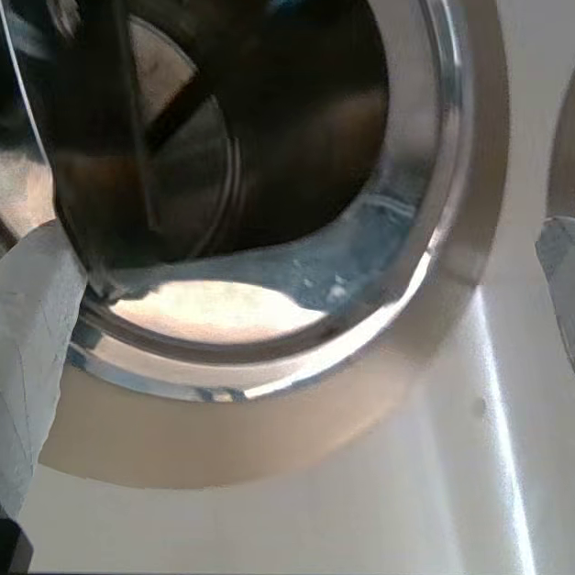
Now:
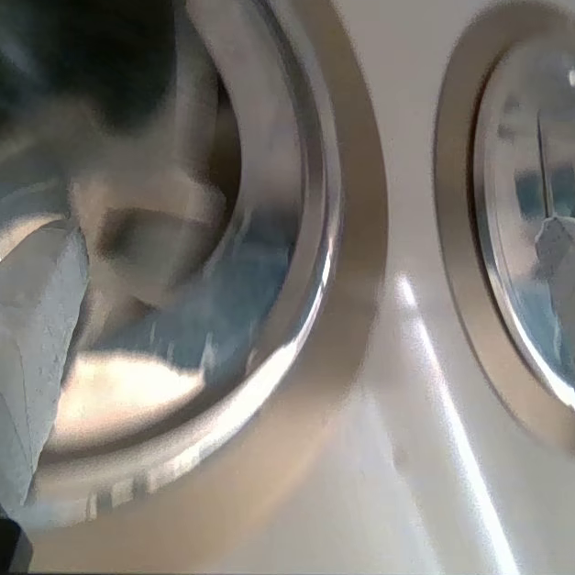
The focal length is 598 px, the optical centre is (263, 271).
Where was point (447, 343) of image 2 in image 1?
[537, 313]
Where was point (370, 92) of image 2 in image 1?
[508, 68]
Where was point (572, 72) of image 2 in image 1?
out of view
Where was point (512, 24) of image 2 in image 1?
out of view
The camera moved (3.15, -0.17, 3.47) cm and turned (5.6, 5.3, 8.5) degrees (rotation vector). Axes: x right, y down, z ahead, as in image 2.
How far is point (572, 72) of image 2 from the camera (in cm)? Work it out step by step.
Match in image 1: out of view, so can't triangulate
Depth: about 41.8 cm
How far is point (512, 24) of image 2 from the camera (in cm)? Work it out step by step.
Match in image 1: out of view, so can't triangulate
Depth: about 38.1 cm
